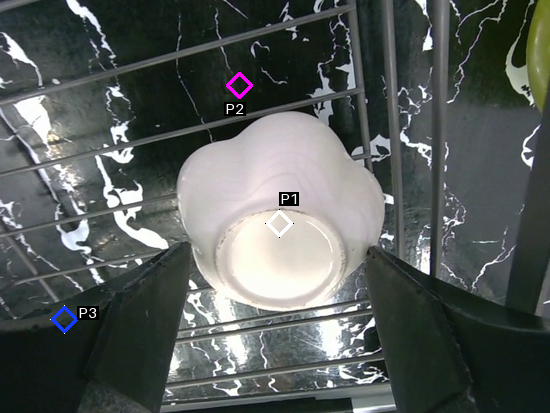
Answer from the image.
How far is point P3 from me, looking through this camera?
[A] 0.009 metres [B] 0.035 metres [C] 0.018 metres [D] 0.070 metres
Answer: [D] 0.070 metres
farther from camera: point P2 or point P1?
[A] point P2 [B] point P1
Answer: [A] point P2
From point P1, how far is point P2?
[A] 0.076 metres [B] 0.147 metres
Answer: [A] 0.076 metres
